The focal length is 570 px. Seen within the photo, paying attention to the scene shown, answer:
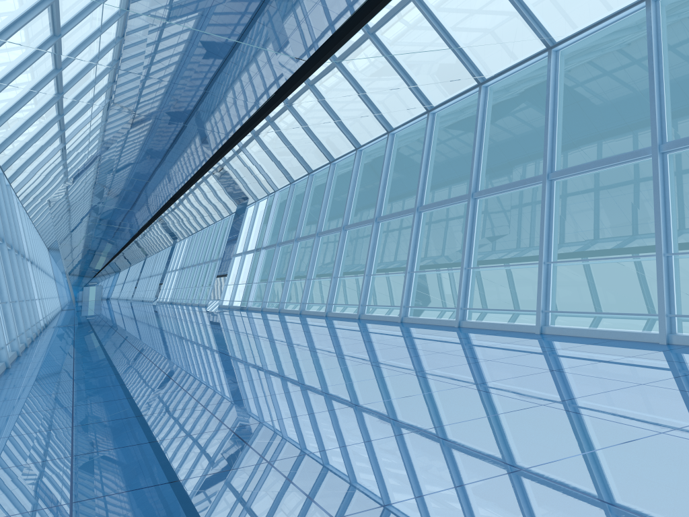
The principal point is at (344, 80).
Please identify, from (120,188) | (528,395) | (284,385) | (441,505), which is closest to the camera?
(441,505)

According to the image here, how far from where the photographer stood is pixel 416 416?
400cm

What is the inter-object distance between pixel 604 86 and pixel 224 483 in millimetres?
56760

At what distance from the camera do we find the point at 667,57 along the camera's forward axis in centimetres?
5541

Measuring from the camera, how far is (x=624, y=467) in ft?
9.01

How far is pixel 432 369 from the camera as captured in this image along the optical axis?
19.1 feet

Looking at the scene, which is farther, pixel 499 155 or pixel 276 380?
pixel 499 155

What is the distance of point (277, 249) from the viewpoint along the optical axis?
20.9m

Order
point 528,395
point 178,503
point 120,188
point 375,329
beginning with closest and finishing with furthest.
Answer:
point 178,503
point 528,395
point 375,329
point 120,188

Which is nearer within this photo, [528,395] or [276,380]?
[528,395]

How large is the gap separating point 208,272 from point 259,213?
9.71 m

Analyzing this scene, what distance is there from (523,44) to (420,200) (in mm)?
4824

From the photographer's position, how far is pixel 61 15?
677cm

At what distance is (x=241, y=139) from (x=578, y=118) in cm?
4722

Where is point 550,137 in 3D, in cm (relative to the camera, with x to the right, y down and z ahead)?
(336, 93, 931)

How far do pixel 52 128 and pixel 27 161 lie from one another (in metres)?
4.08

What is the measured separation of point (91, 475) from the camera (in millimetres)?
3224

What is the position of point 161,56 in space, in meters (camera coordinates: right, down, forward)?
(-2.42, -0.33, 7.54)

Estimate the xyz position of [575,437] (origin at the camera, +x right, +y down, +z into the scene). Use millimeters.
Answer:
(1324, 2040, 3263)

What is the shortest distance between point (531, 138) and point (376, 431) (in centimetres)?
4836

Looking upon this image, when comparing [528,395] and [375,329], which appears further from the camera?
[375,329]

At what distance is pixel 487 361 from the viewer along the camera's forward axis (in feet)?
19.8

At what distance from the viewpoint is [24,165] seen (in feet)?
49.9
